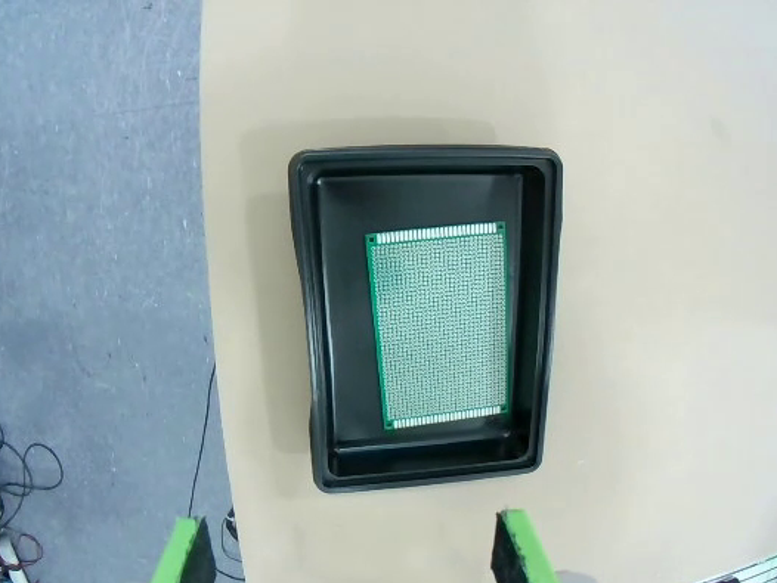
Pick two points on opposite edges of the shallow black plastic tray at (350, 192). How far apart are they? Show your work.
True span ≈ 13.3 cm
Edge pixels: (305, 321), (553, 310)
Span in the image = √((553 - 305)² + (321 - 310)²) = 248 px
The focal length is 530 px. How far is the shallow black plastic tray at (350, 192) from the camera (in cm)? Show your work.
Distance from the camera = focal length × true span / span in the image = 530 × 13.3 / 248 = 28.4 cm
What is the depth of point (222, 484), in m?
1.335
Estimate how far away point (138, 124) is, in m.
1.007
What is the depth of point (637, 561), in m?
0.395
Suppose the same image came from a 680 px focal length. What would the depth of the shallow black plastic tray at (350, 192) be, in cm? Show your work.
Distance from the camera = focal length × true span / span in the image = 680 × 13.3 / 248 = 36.5 cm
